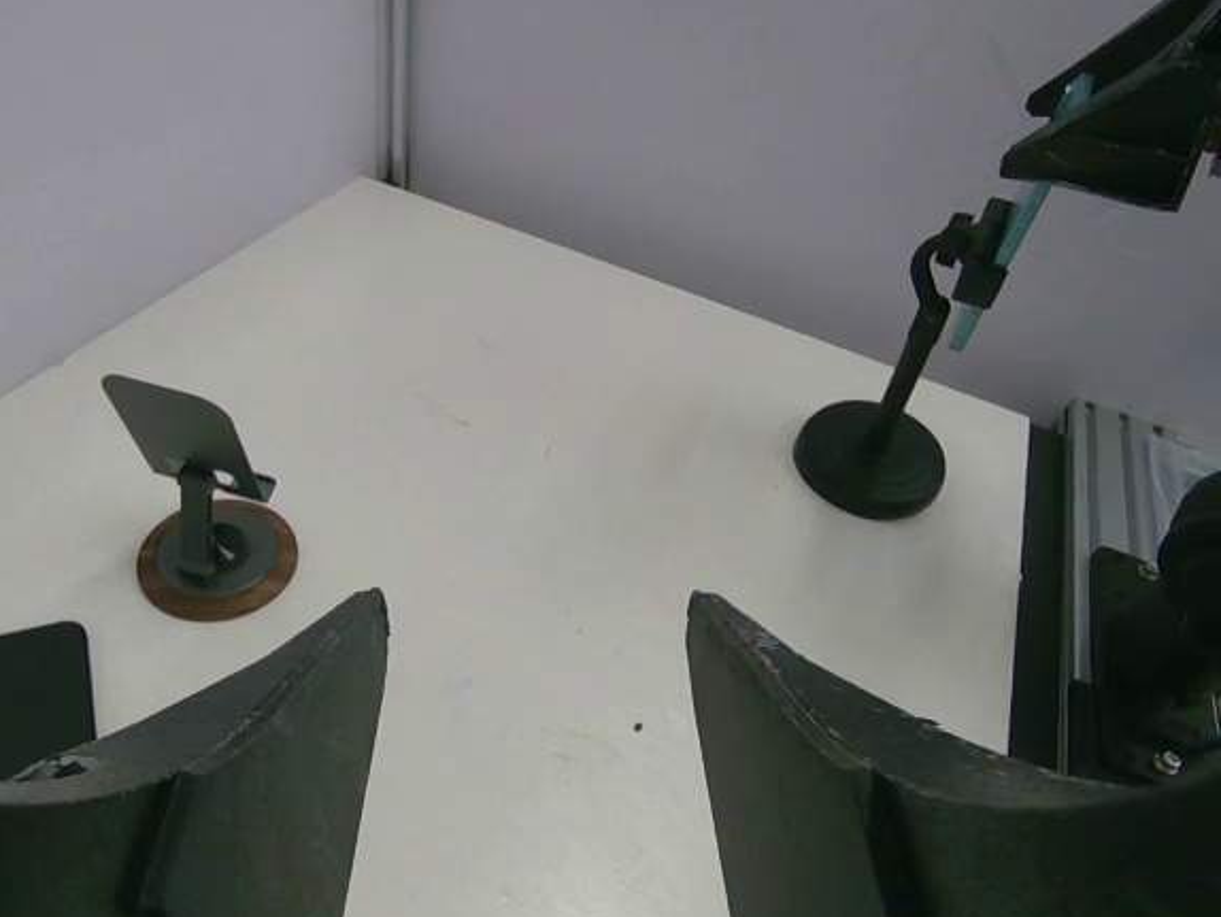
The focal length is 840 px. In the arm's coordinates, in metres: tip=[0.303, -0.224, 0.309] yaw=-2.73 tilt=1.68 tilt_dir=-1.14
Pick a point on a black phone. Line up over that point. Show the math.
Black phone: at (9, 696)
Where the gripper would land: below the picture
Offset right in the picture ≈ -0.239 m
Offset up in the picture ≈ 0.144 m
Picture right, in the arm's axes = (cos(yaw), sin(yaw)) = (cos(-2.73), sin(-2.73)) = (-0.916, -0.400)
Picture up, in the arm's axes = (-sin(yaw), cos(yaw)) = (0.400, -0.916)
Move = offset right × picture right + offset up × picture up = -0.239 × (-0.916, -0.400) + 0.144 × (0.400, -0.916) = (0.277, -0.036) m
Goal = tip + move = (0.303, -0.224) + (0.277, -0.036) = (0.580, -0.260) m
Distance to move = √(0.277² + (-0.036)²) = 0.279 m
Lined up already (within 0.02 m)? 0.279 ≥ 0.02, so no
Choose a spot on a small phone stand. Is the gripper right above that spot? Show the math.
Small phone stand: at (213, 549)
Where the gripper would land: below the picture
Offset right in the picture ≈ -0.160 m
Offset up in the picture ≈ 0.239 m
Picture right, in the arm's axes = (cos(yaw), sin(yaw)) = (cos(-2.73), sin(-2.73)) = (-0.916, -0.400)
Picture up, in the arm's axes = (-sin(yaw), cos(yaw)) = (0.400, -0.916)
Move = offset right × picture right + offset up × picture up = -0.160 × (-0.916, -0.400) + 0.239 × (0.400, -0.916) = (0.242, -0.155) m
Goal = tip + move = (0.303, -0.224) + (0.242, -0.155) = (0.545, -0.379) m
Distance to move = √(0.242² + (-0.155)²) = 0.287 m
Lined up (within 0.02 m)? 0.287 ≥ 0.02, so no
